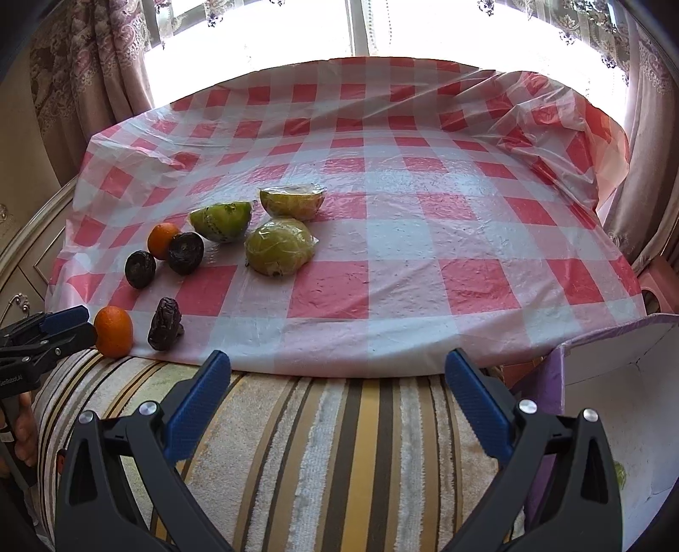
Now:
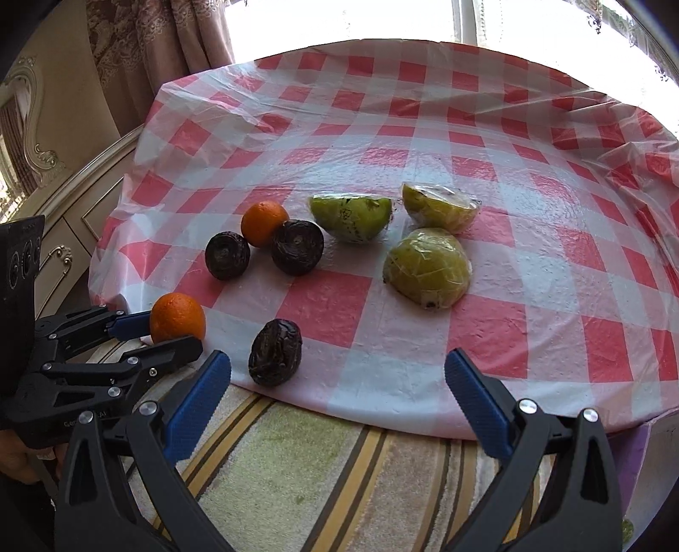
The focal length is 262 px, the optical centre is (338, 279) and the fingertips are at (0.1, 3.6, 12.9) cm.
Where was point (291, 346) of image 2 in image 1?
[168, 313]
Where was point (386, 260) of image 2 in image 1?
[245, 248]
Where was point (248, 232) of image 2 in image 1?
[152, 248]
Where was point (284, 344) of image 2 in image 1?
[164, 312]
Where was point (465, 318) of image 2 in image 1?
[307, 279]
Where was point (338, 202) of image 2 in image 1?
[202, 212]
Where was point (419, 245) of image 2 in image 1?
[261, 230]
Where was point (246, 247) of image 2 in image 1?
[152, 260]
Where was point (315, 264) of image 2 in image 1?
[199, 263]
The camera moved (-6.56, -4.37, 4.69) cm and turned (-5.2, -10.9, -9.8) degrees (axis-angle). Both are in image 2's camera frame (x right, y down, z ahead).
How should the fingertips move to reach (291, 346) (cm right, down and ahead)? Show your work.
Same point in image 1: (168, 313)
Lens distortion: large, but it mostly cancels out here
With the camera's turn undone = (168, 313) rotated by (5.2, 10.9, 9.8) degrees = (231, 265)
Parallax in y = 265 − 346 = -81 px
Pixels from centre = 265 − 279 = -14 px
Depth = (focal length × move down − pixels from centre × move ahead) ÷ parallax = (262 × (-4.37) − (-14) × 4.69) ÷ (-81) = (-1144.94 − (-65.66)) ÷ (-81) = -1079.28 ÷ (-81) = 13.3 cm
Right of the camera = (x − centre x) × depth ÷ focal length = (291 − 338) × 13.3 ÷ 262 = -2.4 cm
Down from the camera = (y − centre y) × depth ÷ focal length = (346 − 279) × 13.3 ÷ 262 = 3.4 cm
From the fingertips = (right, down, depth) − fingertips = (-2.4, 3.4, 13.3) − (0.1, 3.6, 12.9) = (-2.5, -0.2, 0.4) cm
Between the fingers? maybe
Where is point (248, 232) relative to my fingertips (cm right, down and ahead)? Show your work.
Same point in image 1: (152, 248)
Lens distortion: too large to triangulate
Depth by eye ≈ 19.9 cm
Right of the camera ≈ -7.2 cm
Down from the camera ≈ -3.8 cm
From the fingertips = (right, down, depth) − fingertips = (-7.2, -3.8, 19.9) − (0.1, 3.6, 12.9) = (-7.3, -7.4, 7.0) cm
Between the fingers? no
